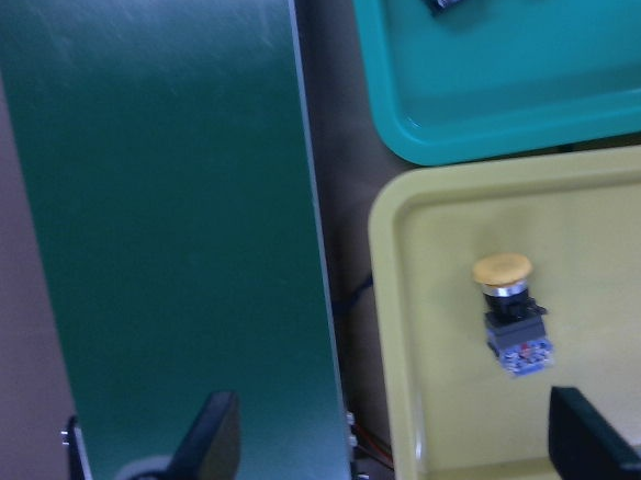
The green tray at <582, 52> closer than 20 cm to the fingertips?

no

